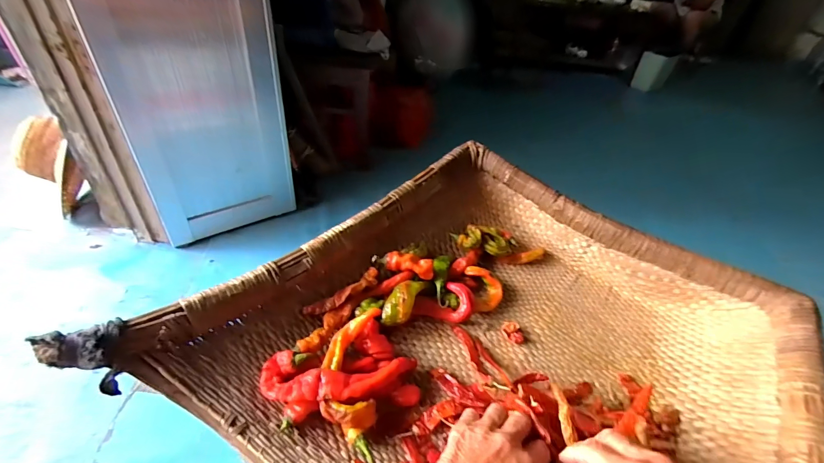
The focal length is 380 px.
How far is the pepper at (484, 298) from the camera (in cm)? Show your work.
Edge pixels: (476, 266), (490, 311)
Physical size ≈ 7.4 cm
Apparent size = √((490 − 476)² + (311 − 266)²) = 47 px
Distance from the camera = focal length × physical size ÷ apparent size = 380 × 7.4 ÷ 47 = 59.8 cm
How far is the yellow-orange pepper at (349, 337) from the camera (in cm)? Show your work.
Edge pixels: (371, 308), (327, 368)
Physical size ≈ 9.0 cm
Apparent size = √((371 − 327)² + (368 − 308)²) = 74 px
Distance from the camera = focal length × physical size ÷ apparent size = 380 × 9.0 ÷ 74 = 46.2 cm
